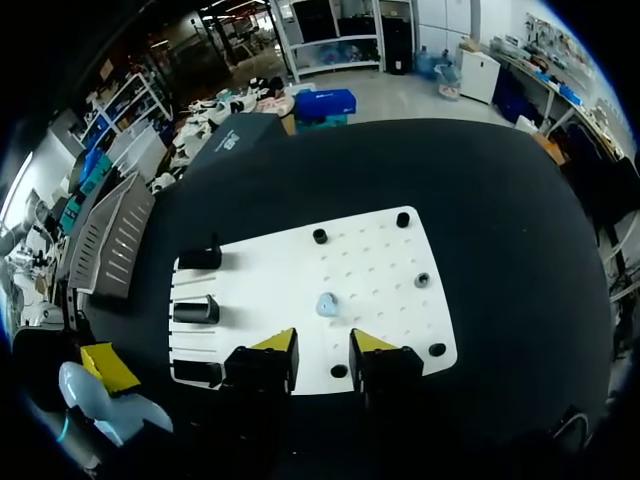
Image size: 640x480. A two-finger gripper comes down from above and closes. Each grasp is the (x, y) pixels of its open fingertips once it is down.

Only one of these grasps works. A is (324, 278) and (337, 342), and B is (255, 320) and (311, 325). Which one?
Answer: A

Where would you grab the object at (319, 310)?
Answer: [[310, 310], [352, 308]]

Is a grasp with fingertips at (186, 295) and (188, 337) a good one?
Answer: Yes

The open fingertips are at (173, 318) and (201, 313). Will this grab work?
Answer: No

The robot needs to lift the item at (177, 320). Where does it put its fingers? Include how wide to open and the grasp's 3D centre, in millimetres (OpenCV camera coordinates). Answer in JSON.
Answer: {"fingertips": [[205, 295], [205, 335]], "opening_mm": 43, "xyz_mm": [-123, 66, 185]}

